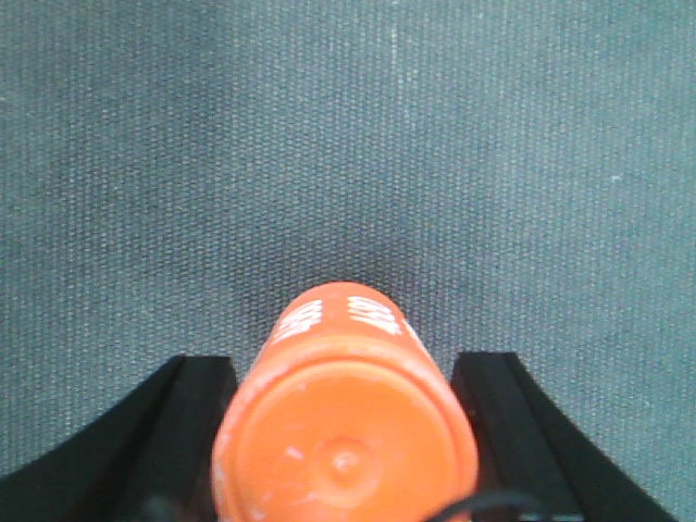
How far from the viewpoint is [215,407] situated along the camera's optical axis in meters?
0.090

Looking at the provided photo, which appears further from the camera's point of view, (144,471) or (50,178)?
(50,178)

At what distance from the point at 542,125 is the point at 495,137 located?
1.4 centimetres

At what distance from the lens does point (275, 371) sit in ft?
0.318

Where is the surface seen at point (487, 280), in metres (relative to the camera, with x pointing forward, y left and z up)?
(0.170, -0.048, -0.014)

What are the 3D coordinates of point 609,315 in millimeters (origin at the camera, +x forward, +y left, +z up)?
(171, -87, -25)

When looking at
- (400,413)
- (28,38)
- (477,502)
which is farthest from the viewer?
(28,38)

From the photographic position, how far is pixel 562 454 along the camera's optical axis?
0.078 meters

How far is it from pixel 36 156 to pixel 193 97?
5.2 centimetres

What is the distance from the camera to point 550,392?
6.80 inches

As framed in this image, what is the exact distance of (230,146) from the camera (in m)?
0.167

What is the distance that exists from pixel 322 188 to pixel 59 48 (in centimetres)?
9.1

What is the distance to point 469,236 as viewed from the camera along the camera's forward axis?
0.169m

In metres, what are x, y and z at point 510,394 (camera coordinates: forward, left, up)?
(0.091, -0.030, -0.027)

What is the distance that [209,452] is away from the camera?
0.271ft

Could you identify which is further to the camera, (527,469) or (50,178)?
(50,178)

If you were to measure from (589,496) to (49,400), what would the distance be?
164mm

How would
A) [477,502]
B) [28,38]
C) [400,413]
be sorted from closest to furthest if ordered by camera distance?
[477,502]
[400,413]
[28,38]

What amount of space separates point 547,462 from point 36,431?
6.43 inches

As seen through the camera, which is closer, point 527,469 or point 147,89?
point 527,469

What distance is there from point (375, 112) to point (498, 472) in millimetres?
117

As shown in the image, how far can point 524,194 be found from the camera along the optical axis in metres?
0.168

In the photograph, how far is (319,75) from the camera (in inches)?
6.53
